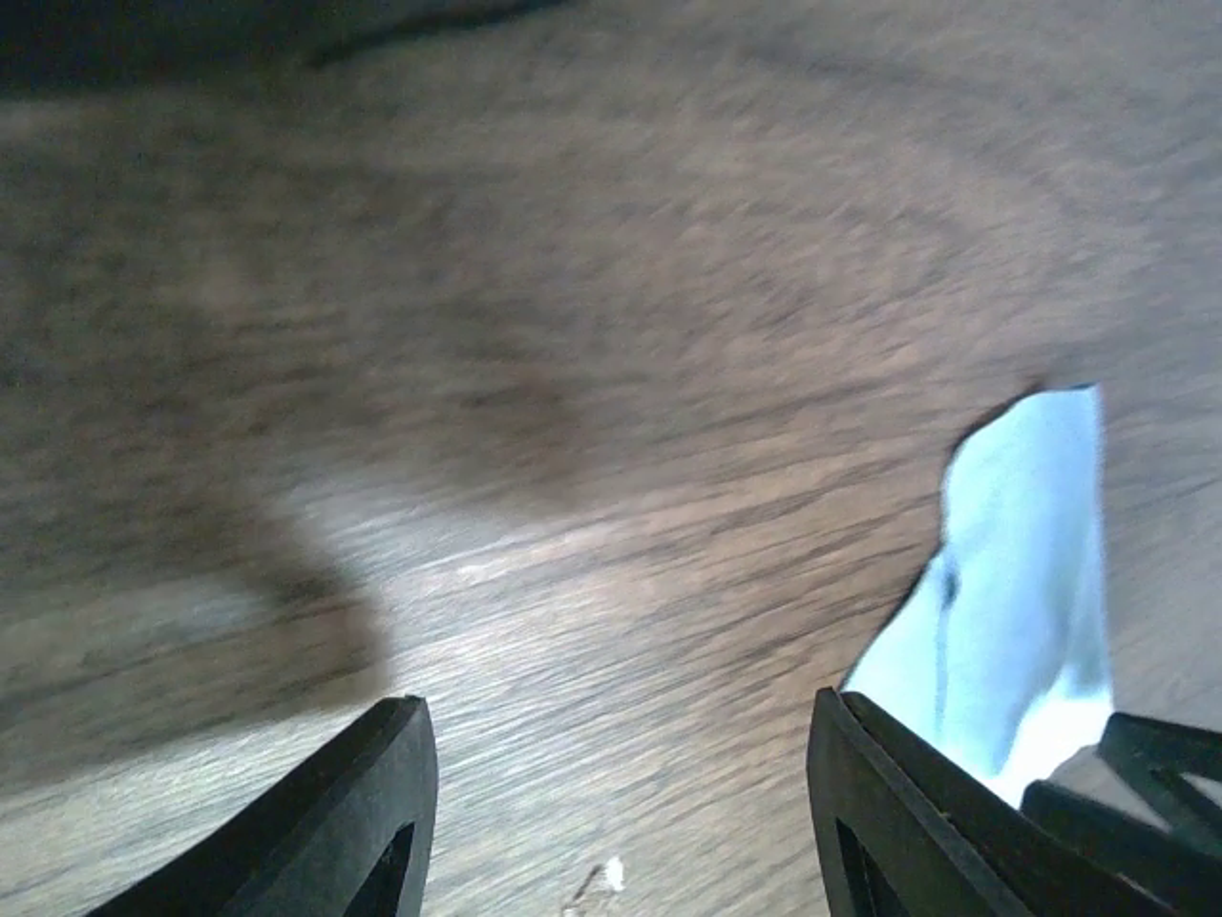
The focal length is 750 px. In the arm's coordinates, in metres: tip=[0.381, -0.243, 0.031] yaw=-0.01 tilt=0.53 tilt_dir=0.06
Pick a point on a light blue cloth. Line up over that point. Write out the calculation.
Light blue cloth: pixel (990, 663)
Spot straight below the gripper: (546, 643)
Gap right in the image ≈ 0.123 m
Gap up in the image ≈ -0.054 m
Image right, in the arm's axes = (cos(yaw), sin(yaw)) = (cos(-0.01), sin(-0.01)) = (1.000, -0.010)
Image up, in the arm's axes = (-sin(yaw), cos(yaw)) = (0.010, 1.000)
Move = gap right × image right + gap up × image up = 0.123 × (1.000, -0.010) + (-0.054) × (0.010, 1.000) = (0.122, -0.055) m
Goal = tip + move = (0.381, -0.243) + (0.122, -0.055) = (0.503, -0.298) m
Distance to move = √(0.122² + (-0.055)²) = 0.134 m
Lined up to begin with (within 0.02 m)? 0.134 ≥ 0.02, so no
